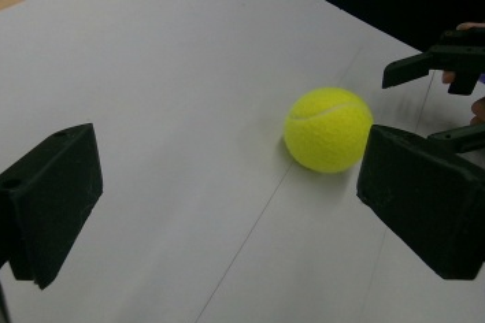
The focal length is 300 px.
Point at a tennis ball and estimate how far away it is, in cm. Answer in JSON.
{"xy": [329, 119], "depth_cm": 20.8}
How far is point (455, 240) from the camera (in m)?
0.07
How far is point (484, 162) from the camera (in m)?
0.31
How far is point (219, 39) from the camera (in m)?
0.32
